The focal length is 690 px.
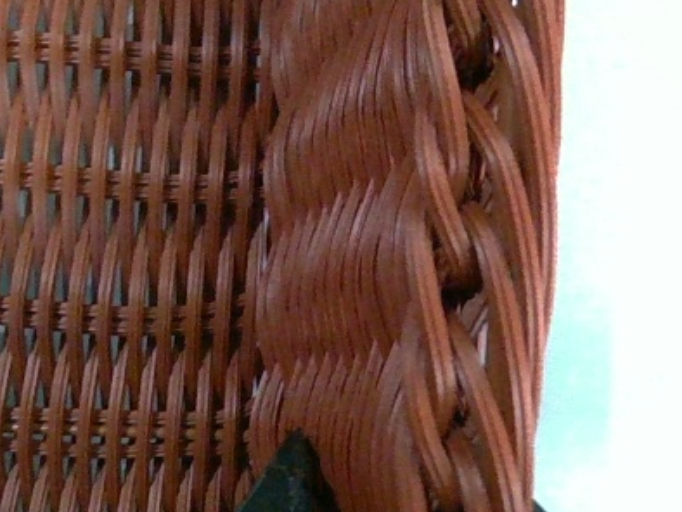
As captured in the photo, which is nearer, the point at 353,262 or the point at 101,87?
the point at 353,262

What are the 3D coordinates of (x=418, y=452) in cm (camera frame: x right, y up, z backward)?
(0.8, -2.0, -6.8)

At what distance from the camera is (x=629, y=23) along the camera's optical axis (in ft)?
0.489

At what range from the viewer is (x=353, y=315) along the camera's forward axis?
0.086 m

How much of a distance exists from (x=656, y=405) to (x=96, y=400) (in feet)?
0.371

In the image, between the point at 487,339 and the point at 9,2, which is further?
the point at 9,2

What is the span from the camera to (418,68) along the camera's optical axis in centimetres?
7.5

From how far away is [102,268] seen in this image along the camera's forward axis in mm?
136

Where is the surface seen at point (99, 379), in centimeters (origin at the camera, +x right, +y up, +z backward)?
(-4.8, -2.5, -13.4)

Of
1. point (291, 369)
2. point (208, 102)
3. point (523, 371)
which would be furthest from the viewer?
point (208, 102)

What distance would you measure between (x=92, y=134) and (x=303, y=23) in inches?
1.90

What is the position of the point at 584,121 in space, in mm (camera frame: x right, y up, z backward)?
(51, 28, -146)

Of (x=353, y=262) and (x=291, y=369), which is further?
(x=291, y=369)

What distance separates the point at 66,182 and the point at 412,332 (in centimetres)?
9.3

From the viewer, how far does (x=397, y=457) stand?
0.227 ft

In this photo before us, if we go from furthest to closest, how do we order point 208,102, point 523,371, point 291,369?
point 208,102, point 291,369, point 523,371

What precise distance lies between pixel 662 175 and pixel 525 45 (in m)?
0.088

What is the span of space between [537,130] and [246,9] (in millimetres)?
90

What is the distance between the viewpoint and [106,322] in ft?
0.441

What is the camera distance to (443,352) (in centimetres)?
7.0

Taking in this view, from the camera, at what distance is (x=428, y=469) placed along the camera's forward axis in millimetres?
67

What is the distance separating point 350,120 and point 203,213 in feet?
0.181

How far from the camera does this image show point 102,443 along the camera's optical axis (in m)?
0.133
